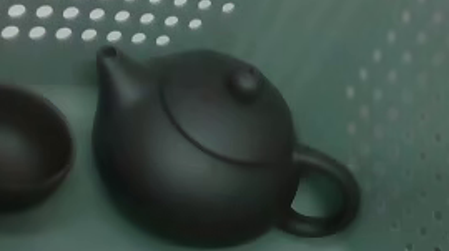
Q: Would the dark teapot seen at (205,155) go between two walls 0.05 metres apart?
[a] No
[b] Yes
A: a
